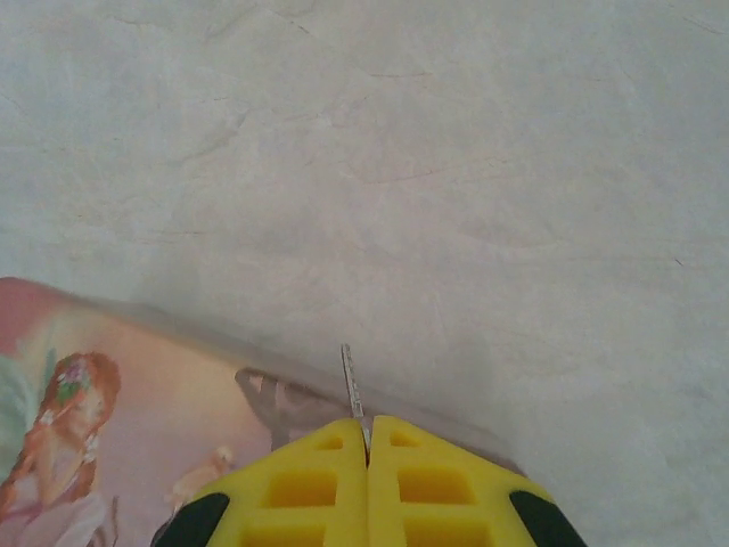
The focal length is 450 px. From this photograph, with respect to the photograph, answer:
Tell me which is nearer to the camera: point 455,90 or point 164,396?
point 164,396

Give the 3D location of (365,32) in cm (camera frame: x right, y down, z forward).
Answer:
(0.4, -15.2, 27.9)

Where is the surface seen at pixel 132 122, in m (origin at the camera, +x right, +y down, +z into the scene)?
(-0.156, -0.105, 0.306)

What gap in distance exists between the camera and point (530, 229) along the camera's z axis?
0.235 m

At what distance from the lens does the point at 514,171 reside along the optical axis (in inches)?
9.55

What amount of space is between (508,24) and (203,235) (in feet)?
0.726

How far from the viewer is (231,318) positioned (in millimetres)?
263

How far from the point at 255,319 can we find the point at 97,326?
0.092m

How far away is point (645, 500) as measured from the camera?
202mm

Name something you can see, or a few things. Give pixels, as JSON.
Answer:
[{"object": "key", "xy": [353, 393]}]

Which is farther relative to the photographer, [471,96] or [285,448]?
[471,96]

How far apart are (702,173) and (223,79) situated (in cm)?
28.3

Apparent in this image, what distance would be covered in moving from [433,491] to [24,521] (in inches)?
7.22

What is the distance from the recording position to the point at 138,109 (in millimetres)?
307

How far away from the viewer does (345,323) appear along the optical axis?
248mm

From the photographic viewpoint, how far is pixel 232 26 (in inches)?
11.91

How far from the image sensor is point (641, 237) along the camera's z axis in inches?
8.76

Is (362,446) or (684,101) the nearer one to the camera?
(362,446)
